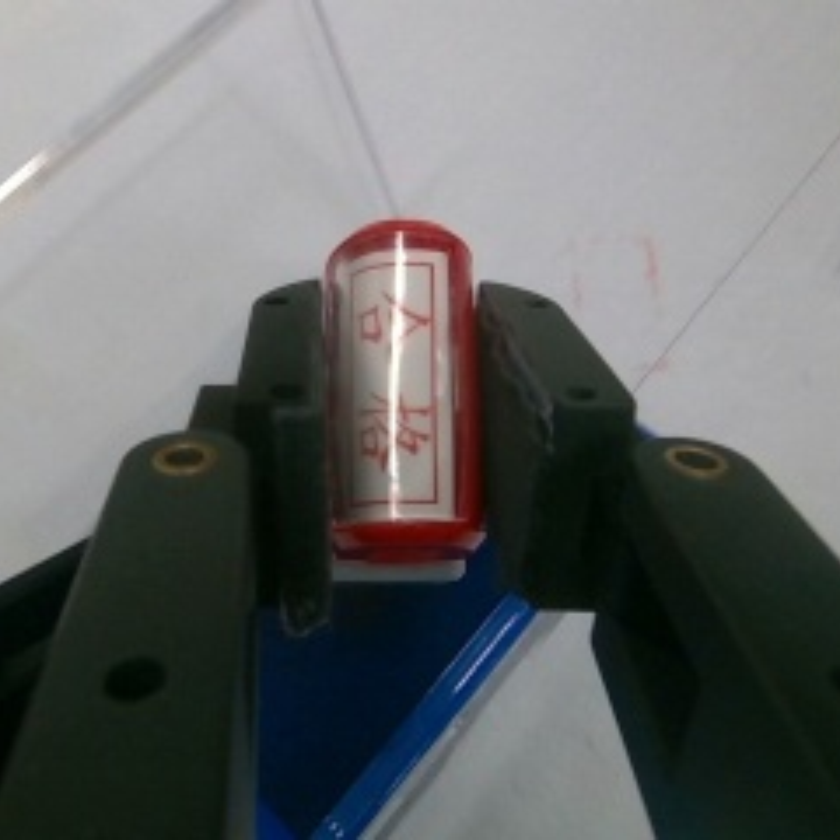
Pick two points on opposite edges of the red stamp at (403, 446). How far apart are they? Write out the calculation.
Actual span: about 5.0 cm
Edge pixels: (396, 221), (408, 571)
Apparent span = sqrt((408 - 396)^2 + (571 - 221)^2) = 350 px
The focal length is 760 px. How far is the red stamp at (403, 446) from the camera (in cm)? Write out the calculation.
Depth = focal length * actual span / apparent span = 760 * 5.0 / 350 = 10.9 cm
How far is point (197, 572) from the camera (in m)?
0.06
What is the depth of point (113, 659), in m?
0.06
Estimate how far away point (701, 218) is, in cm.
22.7
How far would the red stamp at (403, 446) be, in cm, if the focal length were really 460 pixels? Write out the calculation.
Depth = focal length * actual span / apparent span = 460 * 5.0 / 350 = 6.6 cm
